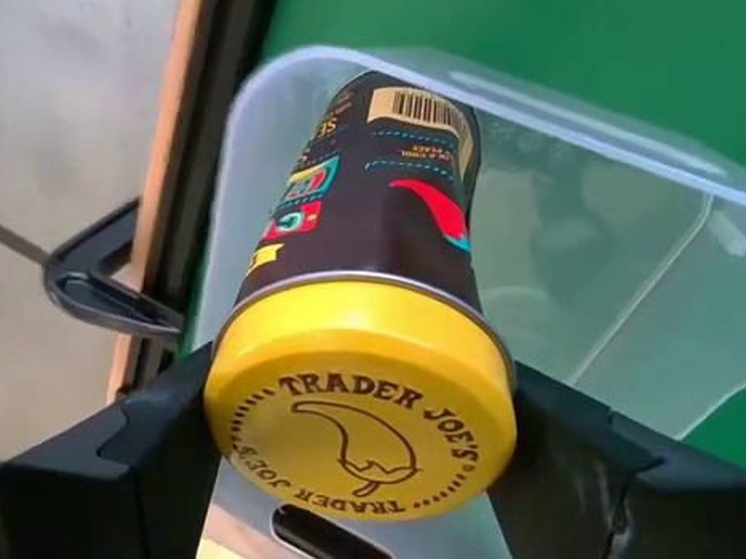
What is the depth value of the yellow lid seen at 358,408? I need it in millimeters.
72 millimeters or so.
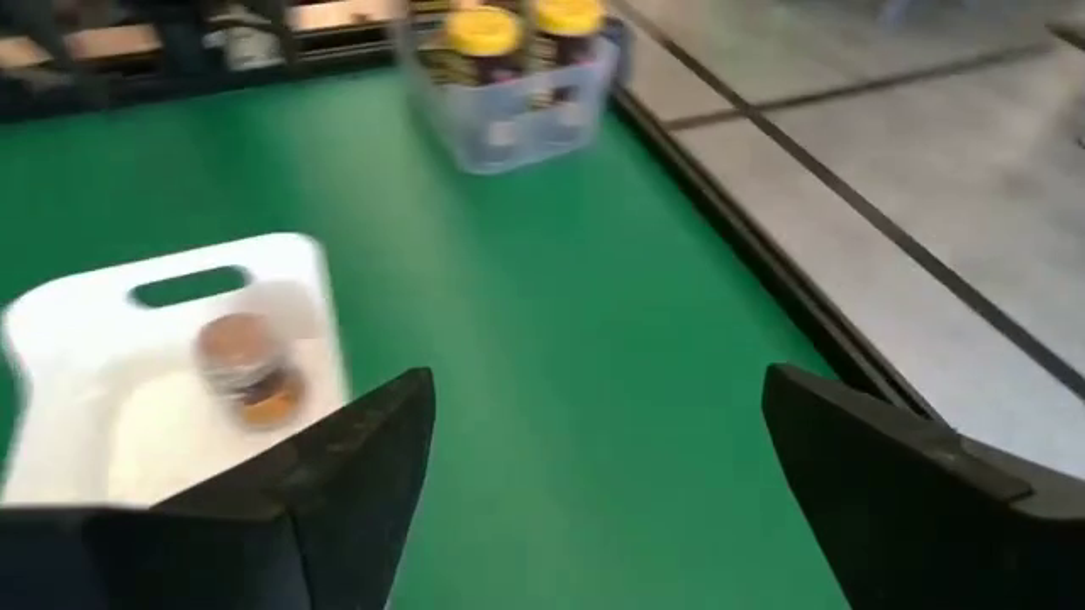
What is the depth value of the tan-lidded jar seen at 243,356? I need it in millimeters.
262 millimeters or so.
